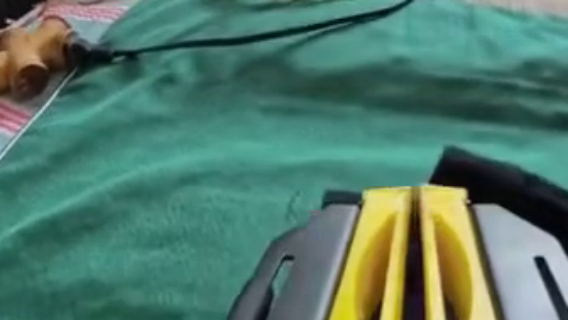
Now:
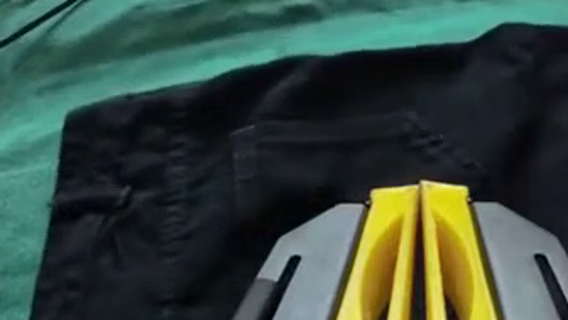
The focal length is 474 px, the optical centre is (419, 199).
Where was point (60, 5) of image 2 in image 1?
[300, 27]
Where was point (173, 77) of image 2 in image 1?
[440, 149]
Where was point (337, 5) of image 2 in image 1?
out of view
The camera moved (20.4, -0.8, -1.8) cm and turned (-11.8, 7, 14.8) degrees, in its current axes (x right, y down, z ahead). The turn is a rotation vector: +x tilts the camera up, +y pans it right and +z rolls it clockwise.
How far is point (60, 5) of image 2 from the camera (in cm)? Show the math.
Same point in image 1: (300, 27)
Lens distortion: too large to triangulate
Depth ≈ 48.1 cm
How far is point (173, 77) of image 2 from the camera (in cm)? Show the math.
Same point in image 1: (440, 149)
Lens distortion: too large to triangulate
Depth ≈ 46.1 cm
